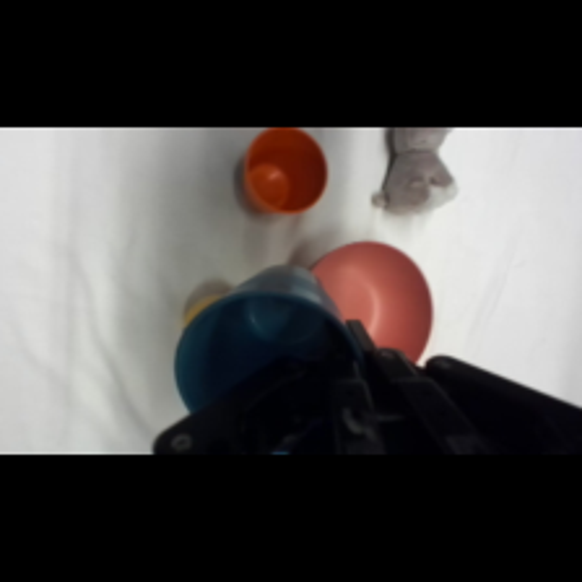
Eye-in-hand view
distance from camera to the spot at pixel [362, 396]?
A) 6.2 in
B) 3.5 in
B
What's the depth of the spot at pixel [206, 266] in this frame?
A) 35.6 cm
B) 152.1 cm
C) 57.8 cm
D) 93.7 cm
A
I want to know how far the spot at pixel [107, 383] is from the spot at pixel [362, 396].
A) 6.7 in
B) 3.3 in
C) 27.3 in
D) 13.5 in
D
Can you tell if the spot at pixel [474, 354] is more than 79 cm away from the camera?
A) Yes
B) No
B
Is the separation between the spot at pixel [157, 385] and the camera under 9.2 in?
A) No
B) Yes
A
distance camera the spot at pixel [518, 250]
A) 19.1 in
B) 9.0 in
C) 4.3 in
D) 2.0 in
A
